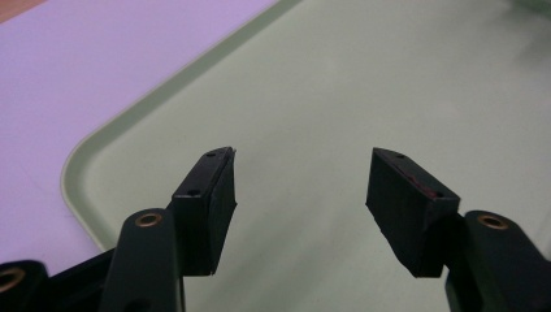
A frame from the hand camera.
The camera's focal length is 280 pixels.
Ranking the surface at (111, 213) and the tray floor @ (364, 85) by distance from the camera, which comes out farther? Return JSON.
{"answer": "tray floor @ (364, 85)"}

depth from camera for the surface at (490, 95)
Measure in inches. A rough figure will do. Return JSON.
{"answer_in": 10}

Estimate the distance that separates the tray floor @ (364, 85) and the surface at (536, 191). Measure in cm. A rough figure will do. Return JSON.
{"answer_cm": 17}

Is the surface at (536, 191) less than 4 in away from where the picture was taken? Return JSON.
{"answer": false}

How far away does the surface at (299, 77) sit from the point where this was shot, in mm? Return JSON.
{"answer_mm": 271}

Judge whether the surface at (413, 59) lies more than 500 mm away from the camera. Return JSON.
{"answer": false}

